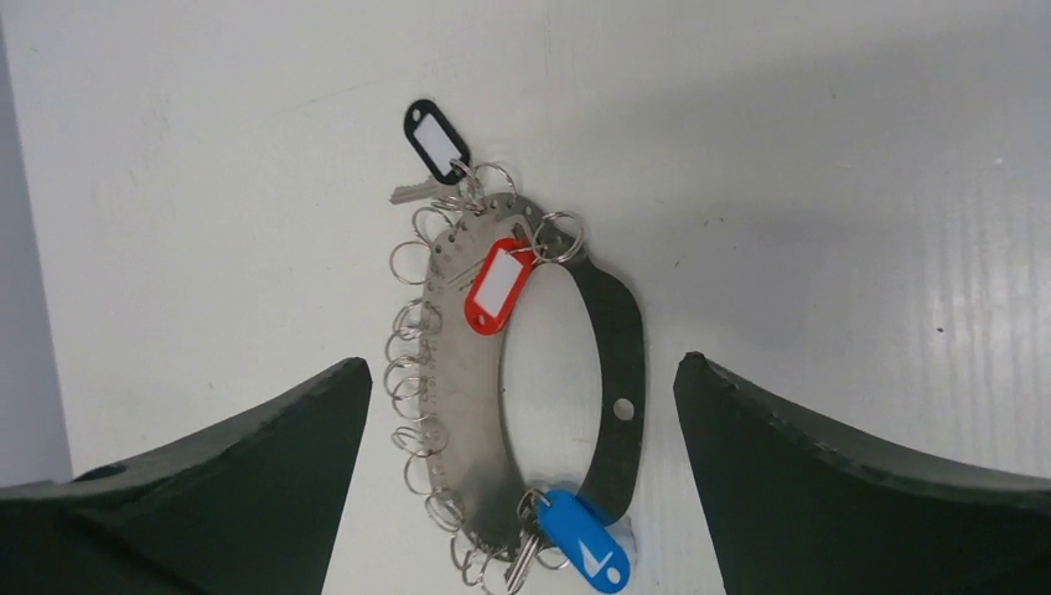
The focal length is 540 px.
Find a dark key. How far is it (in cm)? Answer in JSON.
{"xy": [435, 134], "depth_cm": 25.7}
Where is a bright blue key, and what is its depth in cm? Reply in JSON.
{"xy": [585, 558], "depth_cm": 22.4}
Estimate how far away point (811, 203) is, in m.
0.179
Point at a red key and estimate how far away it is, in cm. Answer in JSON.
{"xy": [496, 286], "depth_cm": 24.5}
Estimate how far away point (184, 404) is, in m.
0.412
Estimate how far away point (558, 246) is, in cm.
23.0
